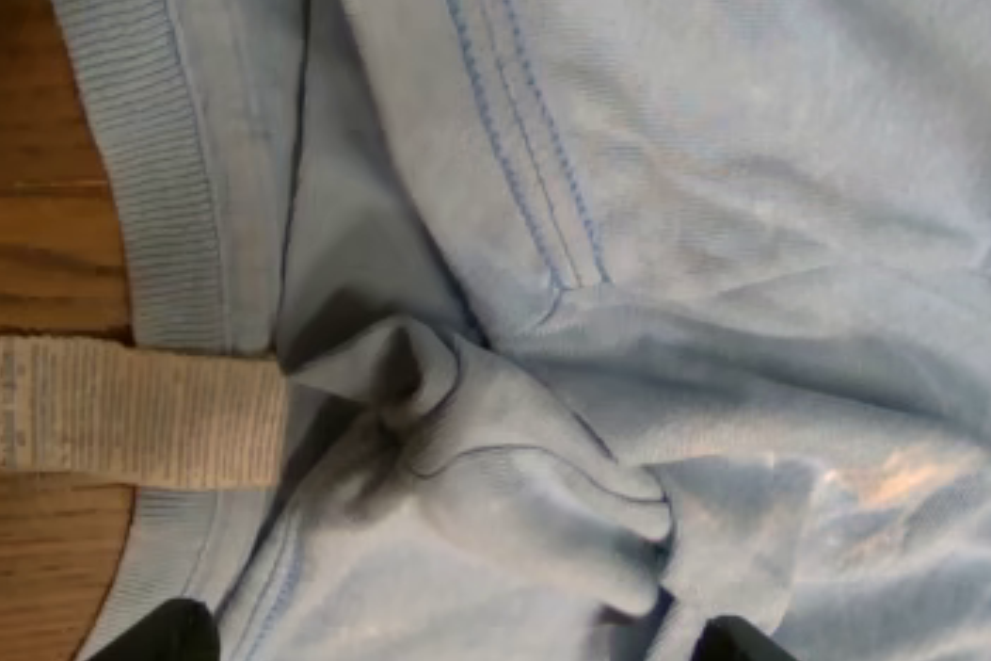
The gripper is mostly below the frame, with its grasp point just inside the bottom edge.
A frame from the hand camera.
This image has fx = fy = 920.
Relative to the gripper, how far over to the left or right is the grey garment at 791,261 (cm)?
About 6.5 cm to the right.
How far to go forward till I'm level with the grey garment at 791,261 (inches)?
3.7 in along the approach axis.
